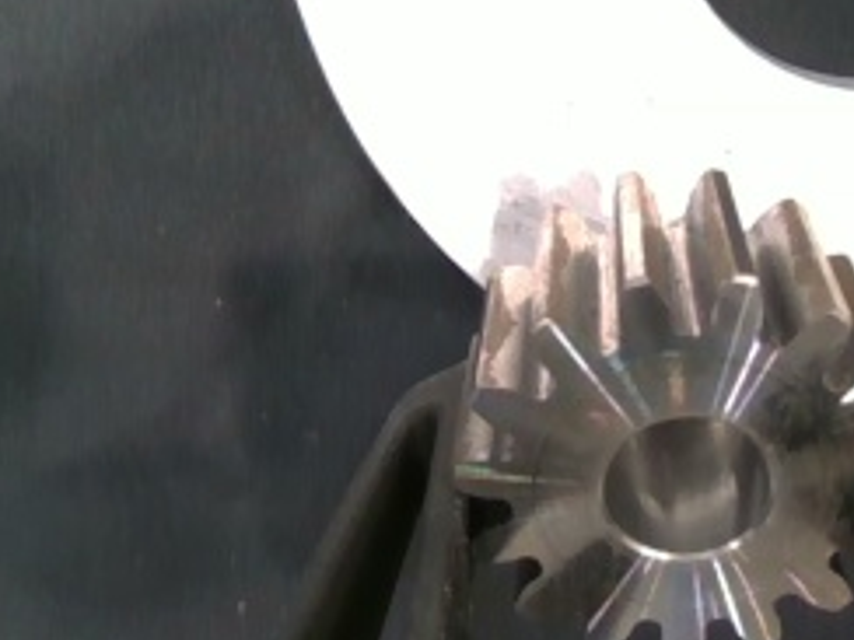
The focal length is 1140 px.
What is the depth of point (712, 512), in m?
0.105
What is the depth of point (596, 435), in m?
0.099
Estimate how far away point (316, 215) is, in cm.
14.9
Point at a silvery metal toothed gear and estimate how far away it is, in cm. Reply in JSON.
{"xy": [691, 428], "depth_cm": 10.2}
